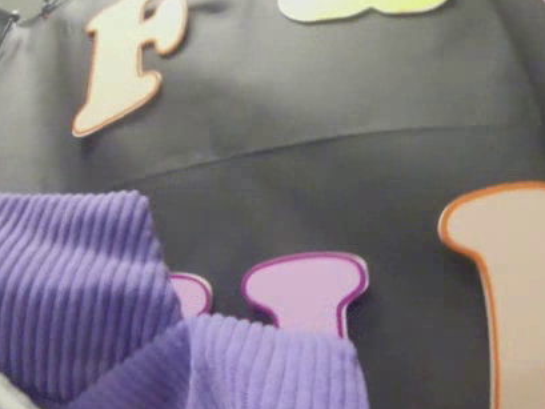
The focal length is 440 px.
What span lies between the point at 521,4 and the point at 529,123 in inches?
9.34

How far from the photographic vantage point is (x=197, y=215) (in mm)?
447

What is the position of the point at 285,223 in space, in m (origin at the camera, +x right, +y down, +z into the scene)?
(0.013, 0.020, 0.407)

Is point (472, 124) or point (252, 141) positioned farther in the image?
point (252, 141)

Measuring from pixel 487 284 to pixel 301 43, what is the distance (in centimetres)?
37.3

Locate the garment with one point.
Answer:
[23,277]

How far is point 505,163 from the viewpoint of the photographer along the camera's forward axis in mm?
353

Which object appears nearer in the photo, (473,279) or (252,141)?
(473,279)

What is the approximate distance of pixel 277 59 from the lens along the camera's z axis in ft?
1.599

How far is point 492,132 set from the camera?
1.211 feet

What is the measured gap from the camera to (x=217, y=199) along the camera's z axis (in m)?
0.444

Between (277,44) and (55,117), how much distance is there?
1.174 feet

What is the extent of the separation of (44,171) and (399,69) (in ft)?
1.613

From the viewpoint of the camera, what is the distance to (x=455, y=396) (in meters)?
0.306

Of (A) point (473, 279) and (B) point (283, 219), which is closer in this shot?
(A) point (473, 279)

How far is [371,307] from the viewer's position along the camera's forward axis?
13.96 inches

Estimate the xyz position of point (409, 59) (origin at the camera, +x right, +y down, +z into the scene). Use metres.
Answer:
(0.145, -0.188, 0.433)

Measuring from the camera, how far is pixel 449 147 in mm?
375
